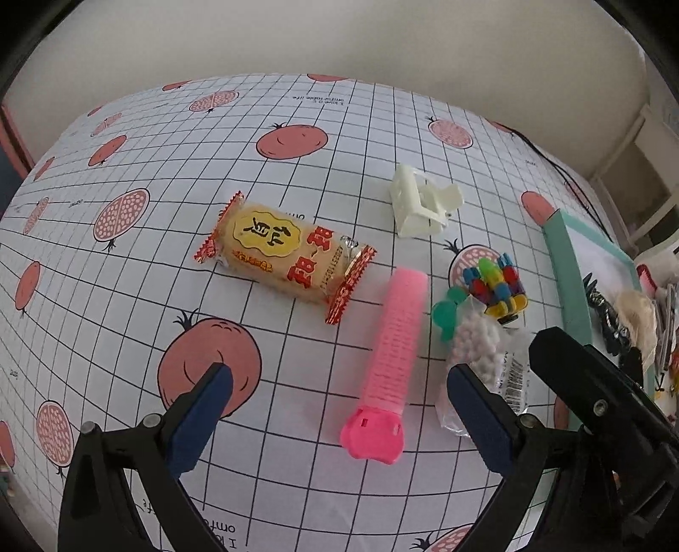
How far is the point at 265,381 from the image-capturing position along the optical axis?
0.448 feet

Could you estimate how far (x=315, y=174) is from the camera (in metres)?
0.204

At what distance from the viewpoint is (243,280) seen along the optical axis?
15.9cm

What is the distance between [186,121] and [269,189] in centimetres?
19.9

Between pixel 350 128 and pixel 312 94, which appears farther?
pixel 312 94

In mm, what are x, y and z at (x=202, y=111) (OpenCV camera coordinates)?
(-178, -236, 246)

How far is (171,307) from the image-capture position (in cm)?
14.7

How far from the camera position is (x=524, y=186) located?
24.3 centimetres

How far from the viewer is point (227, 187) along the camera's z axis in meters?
0.191

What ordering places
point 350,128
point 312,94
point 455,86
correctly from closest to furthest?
point 350,128
point 312,94
point 455,86

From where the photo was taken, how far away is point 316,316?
0.155 metres

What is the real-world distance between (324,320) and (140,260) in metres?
0.150

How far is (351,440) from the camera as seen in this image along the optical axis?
10.4 cm

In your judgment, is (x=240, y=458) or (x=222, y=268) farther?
(x=222, y=268)

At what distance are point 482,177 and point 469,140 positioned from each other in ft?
0.266

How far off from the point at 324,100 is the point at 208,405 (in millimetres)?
343

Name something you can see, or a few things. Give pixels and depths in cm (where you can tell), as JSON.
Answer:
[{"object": "teal-rimmed white box", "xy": [569, 271]}, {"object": "multicoloured toy", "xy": [496, 289], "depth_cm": 13.9}, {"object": "yellow snack packet", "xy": [283, 254], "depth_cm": 14.1}, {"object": "pink hair roller", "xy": [392, 356], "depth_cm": 12.6}]

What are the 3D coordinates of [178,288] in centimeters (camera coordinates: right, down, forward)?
(-10.8, -0.2, 15.3)
